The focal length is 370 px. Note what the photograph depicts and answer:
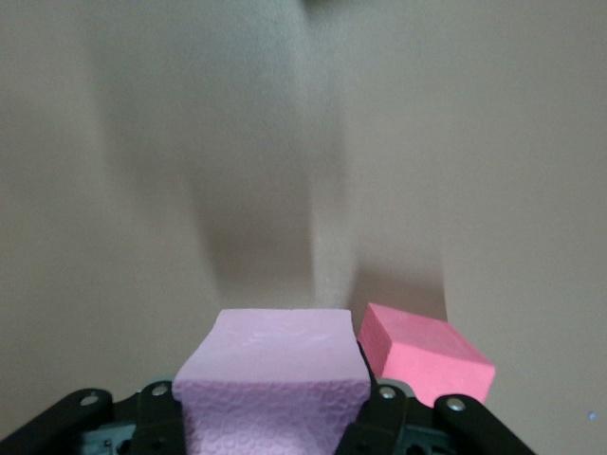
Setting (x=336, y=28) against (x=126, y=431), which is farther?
(x=336, y=28)

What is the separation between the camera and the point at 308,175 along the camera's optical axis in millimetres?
233

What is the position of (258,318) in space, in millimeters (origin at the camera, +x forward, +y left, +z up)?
(152, 20, -36)

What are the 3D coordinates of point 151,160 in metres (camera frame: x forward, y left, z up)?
(0.227, 0.096, 0.044)

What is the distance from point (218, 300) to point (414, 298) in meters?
0.132

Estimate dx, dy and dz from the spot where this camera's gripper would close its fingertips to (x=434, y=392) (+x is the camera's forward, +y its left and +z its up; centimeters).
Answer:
(3.1, -7.9, -2.4)

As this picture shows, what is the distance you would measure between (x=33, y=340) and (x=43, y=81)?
16.6 cm

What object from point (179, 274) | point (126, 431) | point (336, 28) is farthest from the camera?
point (179, 274)

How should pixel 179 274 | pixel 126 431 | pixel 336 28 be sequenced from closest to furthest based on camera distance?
pixel 126 431 → pixel 336 28 → pixel 179 274

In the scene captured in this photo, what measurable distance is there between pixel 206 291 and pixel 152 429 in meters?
0.157

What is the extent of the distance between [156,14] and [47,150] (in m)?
0.105

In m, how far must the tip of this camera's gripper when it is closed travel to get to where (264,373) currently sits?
0.057

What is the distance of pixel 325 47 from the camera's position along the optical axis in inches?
8.70

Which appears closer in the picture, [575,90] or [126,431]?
[126,431]

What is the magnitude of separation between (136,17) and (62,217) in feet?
0.426

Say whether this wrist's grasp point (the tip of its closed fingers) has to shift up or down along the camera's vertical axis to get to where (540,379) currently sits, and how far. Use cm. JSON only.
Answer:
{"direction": "down", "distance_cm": 4.5}

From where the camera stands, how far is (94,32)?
0.702ft

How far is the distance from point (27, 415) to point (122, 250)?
137 mm

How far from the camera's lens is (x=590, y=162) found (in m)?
0.239

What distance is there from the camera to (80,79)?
218 millimetres

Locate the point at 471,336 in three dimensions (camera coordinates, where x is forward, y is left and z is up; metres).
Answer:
(0.256, -0.116, -0.074)

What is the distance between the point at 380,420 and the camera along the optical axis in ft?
0.320

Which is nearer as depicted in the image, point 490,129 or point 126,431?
point 126,431

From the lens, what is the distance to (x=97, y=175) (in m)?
0.227

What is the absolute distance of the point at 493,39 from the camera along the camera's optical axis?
0.224 m

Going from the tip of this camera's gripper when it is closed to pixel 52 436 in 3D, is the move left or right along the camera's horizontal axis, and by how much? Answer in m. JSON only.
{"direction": "left", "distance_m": 0.053}

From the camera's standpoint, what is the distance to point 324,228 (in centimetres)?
23.9
